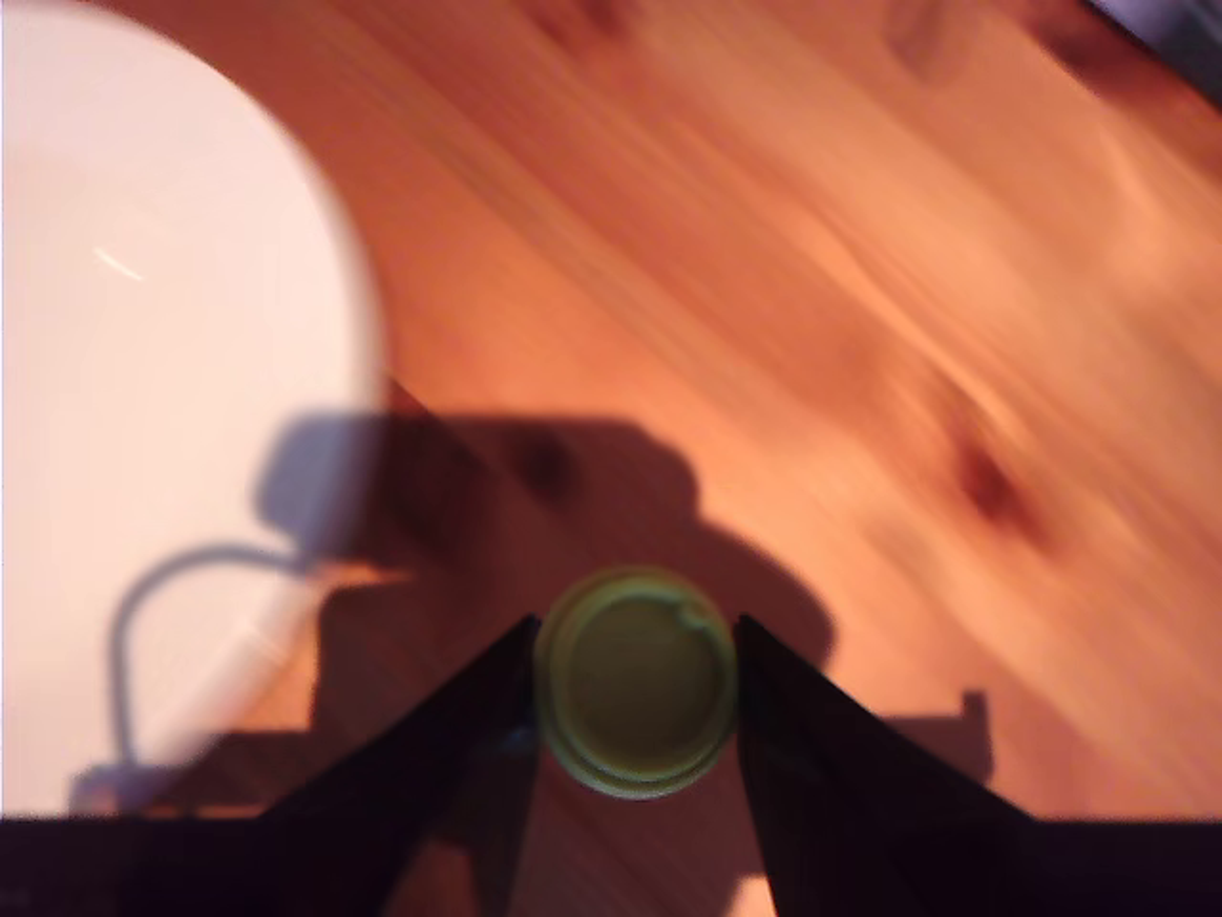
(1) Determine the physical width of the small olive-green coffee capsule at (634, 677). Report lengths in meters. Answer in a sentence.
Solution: A gripper closing on the small olive-green coffee capsule at (634, 677) needs an opening of about 0.027 m.
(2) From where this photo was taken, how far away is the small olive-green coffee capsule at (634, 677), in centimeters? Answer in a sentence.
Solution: From where the picture was taken, the small olive-green coffee capsule at (634, 677) is about 11.5 cm away.
